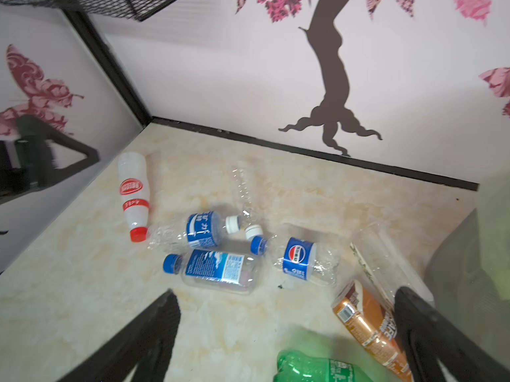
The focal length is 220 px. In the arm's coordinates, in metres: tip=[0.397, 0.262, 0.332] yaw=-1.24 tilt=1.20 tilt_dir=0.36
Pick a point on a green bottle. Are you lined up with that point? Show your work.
Green bottle: pixel (300, 367)
Spot straight below the gripper: (301, 357)
Offset right in the picture ≈ -0.002 m
Offset up in the picture ≈ -0.010 m
Picture right, in the arm's axes = (cos(yaw), sin(yaw)) = (cos(-1.24), sin(-1.24)) = (0.325, -0.946)
Picture up, in the arm's axes = (-sin(yaw), cos(yaw)) = (0.946, 0.325)
Move = offset right × picture right + offset up × picture up = -0.002 × (0.325, -0.946) + (-0.010) × (0.946, 0.325) = (-0.010, -0.001) m
New position = tip + move = (0.397, 0.262) + (-0.010, -0.001) = (0.387, 0.261) m
Length of the move = √((-0.010)² + (-0.001)²) = 0.010 m
Lined up (within 0.02 m)? 0.010 < 0.02, so yes
